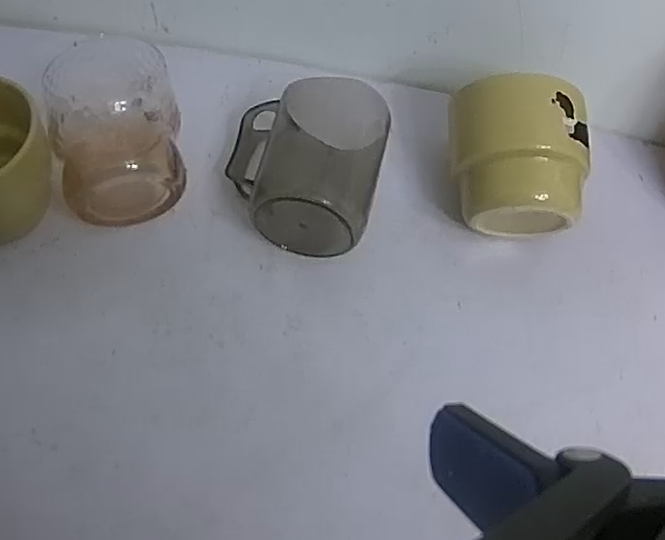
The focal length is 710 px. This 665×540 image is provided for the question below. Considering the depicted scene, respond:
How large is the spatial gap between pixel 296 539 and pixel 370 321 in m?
0.131

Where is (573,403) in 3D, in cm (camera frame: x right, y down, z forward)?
(14.4, 7.7, 40.0)

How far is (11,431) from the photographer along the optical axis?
0.347 m

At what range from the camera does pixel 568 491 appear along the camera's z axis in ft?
0.278

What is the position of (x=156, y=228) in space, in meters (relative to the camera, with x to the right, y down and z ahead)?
(-0.106, -0.025, 0.422)

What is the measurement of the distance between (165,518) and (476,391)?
0.602 feet

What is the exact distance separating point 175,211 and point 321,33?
152 mm

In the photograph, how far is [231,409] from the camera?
0.373m

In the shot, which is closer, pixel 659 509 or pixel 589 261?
pixel 659 509

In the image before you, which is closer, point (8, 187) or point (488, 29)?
point (8, 187)

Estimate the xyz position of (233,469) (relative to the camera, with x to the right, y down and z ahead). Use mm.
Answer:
(-49, 103, 356)

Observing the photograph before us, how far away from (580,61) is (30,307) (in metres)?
0.376

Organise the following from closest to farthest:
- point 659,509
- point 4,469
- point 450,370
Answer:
point 659,509
point 4,469
point 450,370

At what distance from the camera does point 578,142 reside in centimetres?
38.8

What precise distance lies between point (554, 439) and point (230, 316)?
0.653 feet

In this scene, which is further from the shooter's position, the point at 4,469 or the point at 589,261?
the point at 589,261

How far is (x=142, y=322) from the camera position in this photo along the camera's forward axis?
0.392m

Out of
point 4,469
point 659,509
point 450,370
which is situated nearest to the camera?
point 659,509

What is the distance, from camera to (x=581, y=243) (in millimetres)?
451

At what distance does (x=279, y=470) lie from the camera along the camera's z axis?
0.360 m

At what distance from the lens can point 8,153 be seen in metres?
0.389

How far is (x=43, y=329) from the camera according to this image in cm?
38.1

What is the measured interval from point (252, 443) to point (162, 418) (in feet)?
0.163
